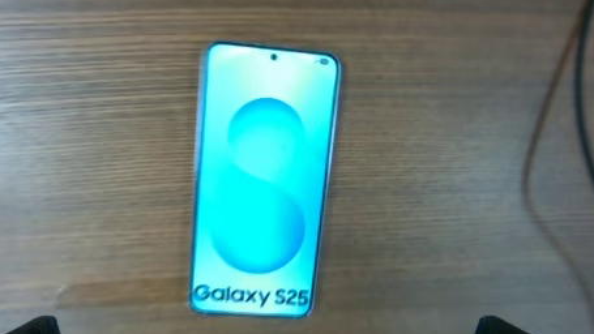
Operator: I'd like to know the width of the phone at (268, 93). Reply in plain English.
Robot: Around 2.7 in across.
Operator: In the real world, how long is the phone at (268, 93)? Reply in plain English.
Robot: Probably 5.7 in.
